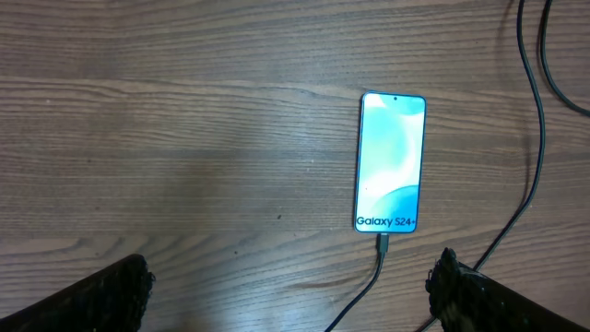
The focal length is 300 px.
<question>Along the approach axis only, how far from the fingertips to the phone at (392, 112), in metres? Digits only.</question>
<answer>0.256</answer>
<question>How far do I shift left or right to line up with the phone at (392, 112), in metres? Digits only. Count left as positive.</question>
<answer>-0.108</answer>
